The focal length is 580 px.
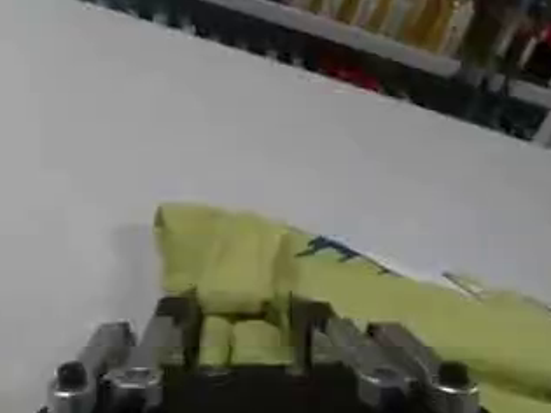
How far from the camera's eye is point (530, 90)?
138.5 cm

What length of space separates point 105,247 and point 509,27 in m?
1.198

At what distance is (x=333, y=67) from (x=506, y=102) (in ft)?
1.421

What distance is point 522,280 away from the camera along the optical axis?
36.9 cm

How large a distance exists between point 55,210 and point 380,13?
1169mm

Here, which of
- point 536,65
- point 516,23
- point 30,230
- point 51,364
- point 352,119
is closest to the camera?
point 51,364

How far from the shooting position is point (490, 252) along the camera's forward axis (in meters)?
0.387

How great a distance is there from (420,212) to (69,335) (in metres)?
0.265

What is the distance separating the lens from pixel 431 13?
131.3 centimetres

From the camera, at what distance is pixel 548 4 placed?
1208 mm

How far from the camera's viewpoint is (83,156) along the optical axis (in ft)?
1.003

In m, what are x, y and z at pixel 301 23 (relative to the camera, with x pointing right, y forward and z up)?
(0.055, 1.263, 0.402)

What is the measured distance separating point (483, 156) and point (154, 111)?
0.323m

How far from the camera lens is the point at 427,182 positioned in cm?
45.3

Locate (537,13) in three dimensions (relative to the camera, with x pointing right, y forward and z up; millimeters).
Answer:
(534, 1226, 398)

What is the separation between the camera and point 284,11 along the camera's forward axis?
1235 mm

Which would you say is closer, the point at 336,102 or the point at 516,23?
the point at 336,102

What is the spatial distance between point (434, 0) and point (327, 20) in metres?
0.245

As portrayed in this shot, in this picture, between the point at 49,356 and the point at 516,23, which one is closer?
the point at 49,356

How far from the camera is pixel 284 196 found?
35.1 centimetres

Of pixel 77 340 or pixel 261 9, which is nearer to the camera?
pixel 77 340

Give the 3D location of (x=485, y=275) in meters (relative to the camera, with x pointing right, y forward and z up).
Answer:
(0.121, 0.357, -0.040)

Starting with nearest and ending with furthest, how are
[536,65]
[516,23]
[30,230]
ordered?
1. [30,230]
2. [516,23]
3. [536,65]
